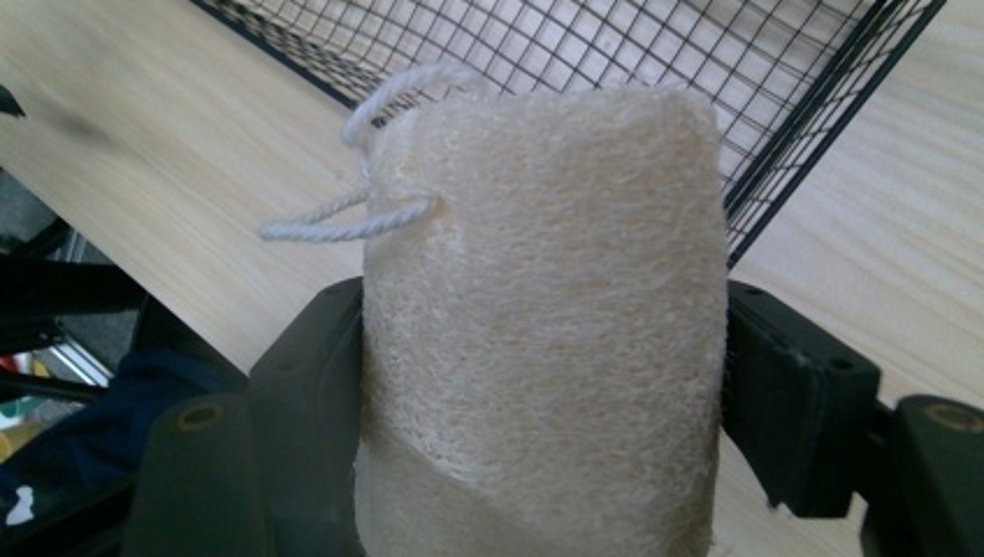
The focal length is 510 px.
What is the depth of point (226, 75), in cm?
30.9
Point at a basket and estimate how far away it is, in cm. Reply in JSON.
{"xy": [787, 61], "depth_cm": 21.7}
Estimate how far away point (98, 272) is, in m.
0.546
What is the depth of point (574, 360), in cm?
6.9
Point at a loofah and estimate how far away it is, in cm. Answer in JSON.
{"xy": [548, 300], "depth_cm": 6.8}
